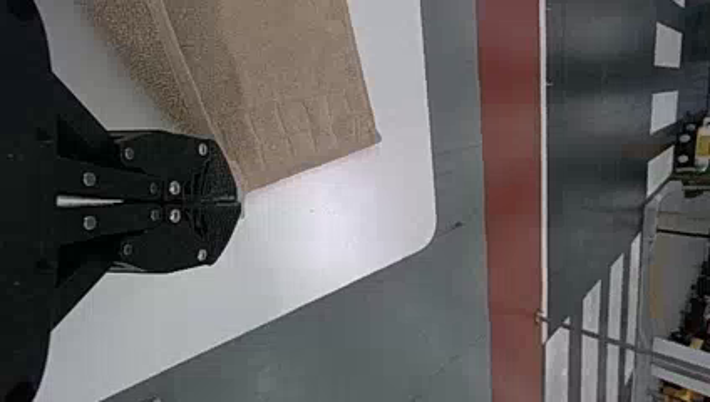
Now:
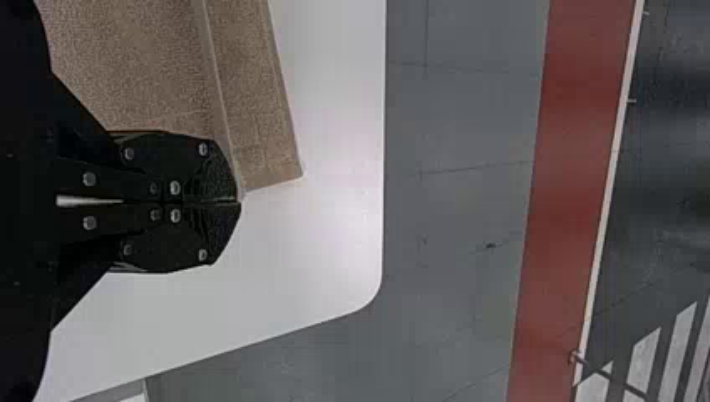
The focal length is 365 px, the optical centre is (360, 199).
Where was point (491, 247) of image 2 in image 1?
[459, 225]
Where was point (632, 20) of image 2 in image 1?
[539, 15]
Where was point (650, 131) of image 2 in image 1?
[567, 109]
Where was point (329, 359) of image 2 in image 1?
[332, 353]
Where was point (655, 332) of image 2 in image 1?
[597, 285]
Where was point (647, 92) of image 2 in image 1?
[558, 76]
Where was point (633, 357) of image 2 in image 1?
[584, 309]
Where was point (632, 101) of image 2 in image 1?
[549, 84]
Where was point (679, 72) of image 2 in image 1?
[579, 57]
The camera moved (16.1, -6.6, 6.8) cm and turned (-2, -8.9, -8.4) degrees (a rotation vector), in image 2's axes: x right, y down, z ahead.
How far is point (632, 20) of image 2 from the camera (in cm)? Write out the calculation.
Match in image 1: (539, 15)
Lens distortion: small
Corrected for the turn = (539, 15) rotated by (2, 8.9, 8.4) degrees = (650, 15)
Disparity in x = 650 - 632 = 18 px
Pixels from centre = 650 - 360 = 290 px
Depth = (focal length × move right - pixels from centre × move ahead) / disparity = (365 × 16.1 - 290 × 6.8) / 18 = (5876.5 - 1972) / 18 = 3904.5 / 18 = 216.9 cm
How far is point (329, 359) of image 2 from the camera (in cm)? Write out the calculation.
Match in image 1: (332, 353)
Lens distortion: small
Corrected for the turn = (332, 353) rotated by (2, 8.9, 8.4) degrees = (368, 336)
Disparity in x = 368 - 329 = 39 px
Pixels from centre = 368 - 360 = 8 px
Depth = (focal length × move right - pixels from centre × move ahead) / disparity = (365 × 16.1 - 8 × 6.8) / 39 = (5876.5 - 54.4) / 39 = 5822.1 / 39 = 149.3 cm
